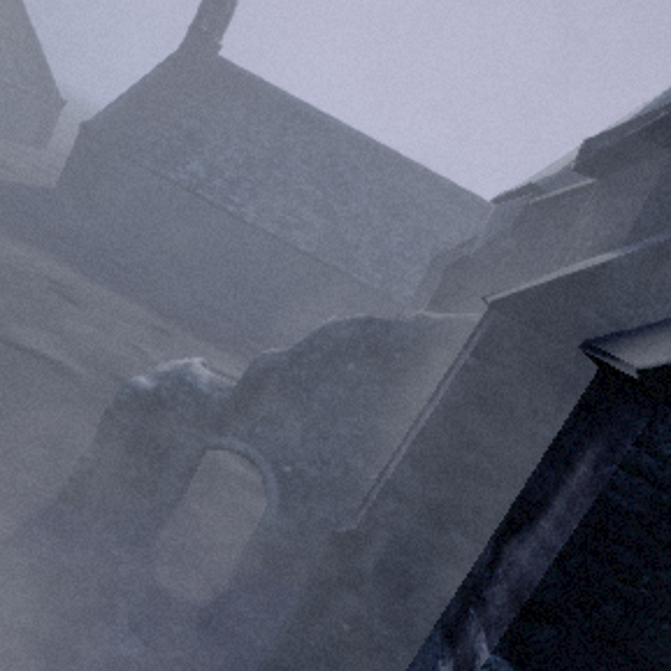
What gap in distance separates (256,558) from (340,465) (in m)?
1.85

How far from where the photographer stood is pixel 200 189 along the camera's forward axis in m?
33.8

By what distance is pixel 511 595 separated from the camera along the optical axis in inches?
88.9

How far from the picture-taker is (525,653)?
2.15m

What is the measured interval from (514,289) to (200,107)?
108ft

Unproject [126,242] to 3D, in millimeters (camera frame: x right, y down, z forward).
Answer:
(-8541, -3669, 30338)

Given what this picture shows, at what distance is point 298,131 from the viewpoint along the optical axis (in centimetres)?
3794

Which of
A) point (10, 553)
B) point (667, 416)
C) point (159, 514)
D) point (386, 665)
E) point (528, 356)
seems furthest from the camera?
point (159, 514)

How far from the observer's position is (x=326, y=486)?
1015 cm

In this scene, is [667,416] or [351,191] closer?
[667,416]

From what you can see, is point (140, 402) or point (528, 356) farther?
point (140, 402)

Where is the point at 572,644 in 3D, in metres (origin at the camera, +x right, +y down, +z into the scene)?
(0.69, 0.91, 2.14)

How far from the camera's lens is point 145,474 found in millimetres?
10518

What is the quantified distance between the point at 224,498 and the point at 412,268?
2414 centimetres

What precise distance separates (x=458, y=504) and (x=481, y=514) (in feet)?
0.72

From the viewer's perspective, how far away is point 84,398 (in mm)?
12909

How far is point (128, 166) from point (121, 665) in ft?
98.0

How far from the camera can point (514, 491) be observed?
6471 mm

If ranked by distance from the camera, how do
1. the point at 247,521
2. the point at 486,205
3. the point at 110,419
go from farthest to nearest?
the point at 486,205
the point at 247,521
the point at 110,419

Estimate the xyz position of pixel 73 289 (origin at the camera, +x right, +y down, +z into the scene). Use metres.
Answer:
(-6.91, -1.16, 19.41)

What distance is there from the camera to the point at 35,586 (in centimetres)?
748

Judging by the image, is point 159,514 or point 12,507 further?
point 159,514

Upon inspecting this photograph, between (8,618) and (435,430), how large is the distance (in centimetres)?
446
